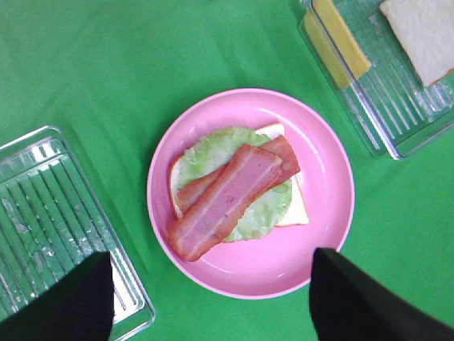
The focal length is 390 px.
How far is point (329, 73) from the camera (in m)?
0.442
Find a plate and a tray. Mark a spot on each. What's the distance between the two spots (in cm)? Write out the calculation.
Plate: pixel (270, 267), depth ≈ 41.0 cm
Tray: pixel (32, 219), depth ≈ 38.6 cm
Difference across the image ≈ 24.1 cm
Depth difference = 41.0 - 38.6 = 2.4 cm
Total distance = √(difference across the image² + depth difference²) = √(24.1² + 2.4²) = 24.2 cm
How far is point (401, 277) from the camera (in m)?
0.437
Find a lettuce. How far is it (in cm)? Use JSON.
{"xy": [215, 149], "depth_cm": 38.9}
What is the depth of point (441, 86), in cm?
46.3
